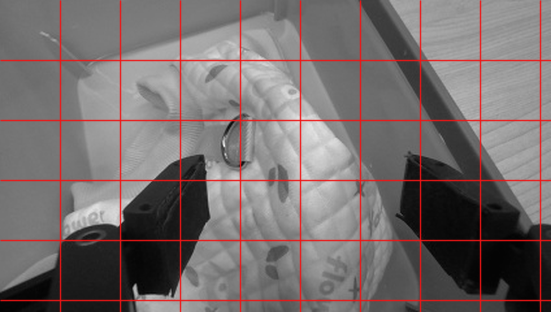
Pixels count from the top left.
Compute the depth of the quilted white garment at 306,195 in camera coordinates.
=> 10 centimeters
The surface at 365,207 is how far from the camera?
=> 11 centimeters
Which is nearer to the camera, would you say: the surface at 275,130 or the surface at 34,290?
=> the surface at 34,290
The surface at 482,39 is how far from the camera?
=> 23 centimeters
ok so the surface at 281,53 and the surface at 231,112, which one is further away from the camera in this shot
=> the surface at 281,53
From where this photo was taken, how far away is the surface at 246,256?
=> 12 centimeters
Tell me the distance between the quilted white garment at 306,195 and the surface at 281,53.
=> 13 centimeters
